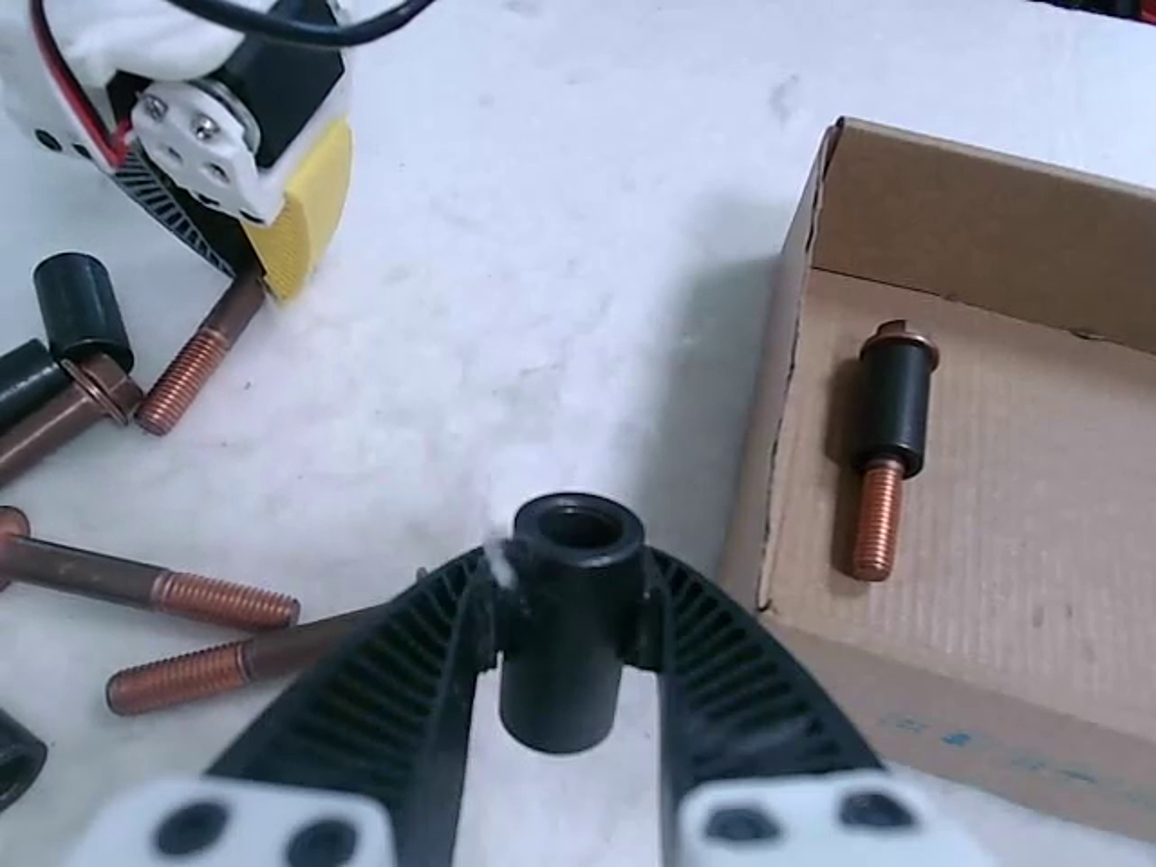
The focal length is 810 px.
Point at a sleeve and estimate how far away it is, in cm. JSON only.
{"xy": [575, 633], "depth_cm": 11.7}
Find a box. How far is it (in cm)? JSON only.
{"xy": [1012, 228], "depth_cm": 22.4}
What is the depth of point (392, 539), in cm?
19.6
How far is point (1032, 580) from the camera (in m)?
0.202
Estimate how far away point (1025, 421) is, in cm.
22.8
